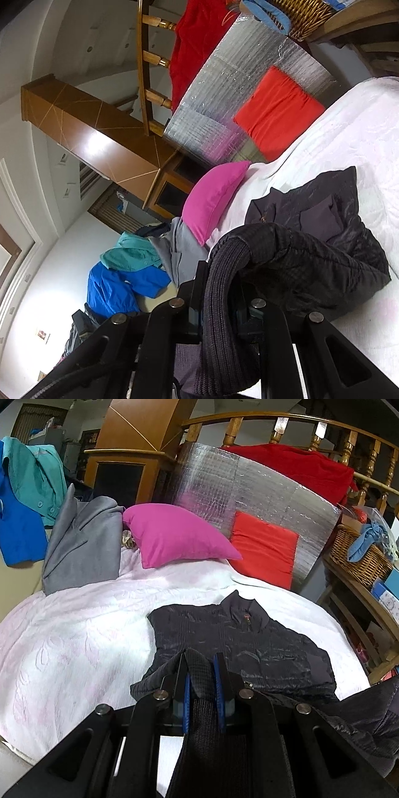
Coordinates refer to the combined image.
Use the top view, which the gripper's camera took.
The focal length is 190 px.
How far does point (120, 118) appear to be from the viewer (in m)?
1.240

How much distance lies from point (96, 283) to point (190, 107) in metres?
1.107

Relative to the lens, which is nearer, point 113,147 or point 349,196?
point 349,196

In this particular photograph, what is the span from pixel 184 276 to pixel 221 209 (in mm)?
381

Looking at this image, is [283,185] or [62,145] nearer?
[283,185]

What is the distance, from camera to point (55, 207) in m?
2.986

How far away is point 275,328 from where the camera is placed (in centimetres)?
5.6

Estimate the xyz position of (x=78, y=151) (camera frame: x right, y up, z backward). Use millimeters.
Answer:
(-962, 396, -1248)

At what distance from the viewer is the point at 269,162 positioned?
2.689ft

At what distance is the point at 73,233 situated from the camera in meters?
3.706

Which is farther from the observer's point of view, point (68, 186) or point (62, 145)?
point (68, 186)

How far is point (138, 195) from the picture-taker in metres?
1.356

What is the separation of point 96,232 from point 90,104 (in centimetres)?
352.5

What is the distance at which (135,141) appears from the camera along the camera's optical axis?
3.844 feet

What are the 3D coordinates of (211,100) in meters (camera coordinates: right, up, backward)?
(0.055, 0.550, -0.940)

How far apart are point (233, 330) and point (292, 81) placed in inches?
36.89

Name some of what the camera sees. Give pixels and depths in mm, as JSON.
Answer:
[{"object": "jacket", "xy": [328, 233], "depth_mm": 245}]

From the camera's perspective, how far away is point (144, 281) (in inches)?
34.32
